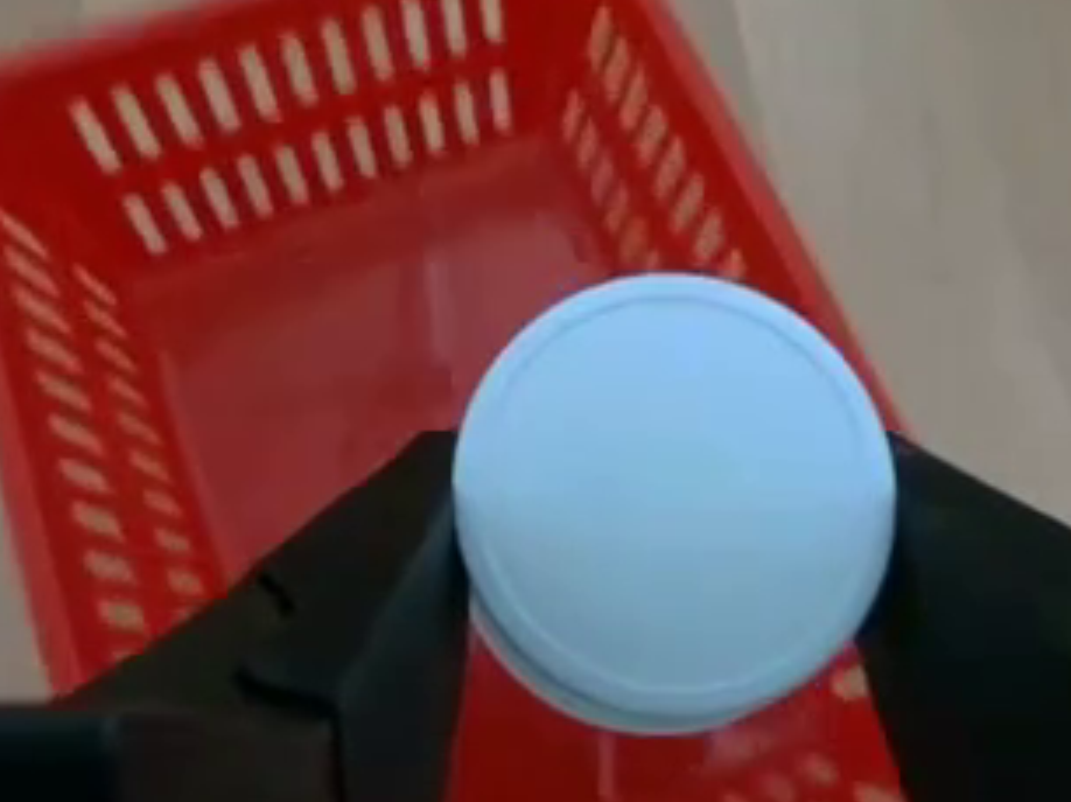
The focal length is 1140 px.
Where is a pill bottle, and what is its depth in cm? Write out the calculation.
Position in the image: (673, 499)
Edges: (673, 274), (673, 733)
Size in the image = 733 - 274 = 459 px
Physical size ≈ 3.6 cm
Distance = focal length × physical size / size in the image = 1140 × 3.6 / 459 = 8.9 cm
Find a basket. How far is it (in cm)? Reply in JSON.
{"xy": [204, 173], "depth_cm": 20.5}
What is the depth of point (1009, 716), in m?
0.074
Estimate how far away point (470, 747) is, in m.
0.188
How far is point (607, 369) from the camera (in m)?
0.092
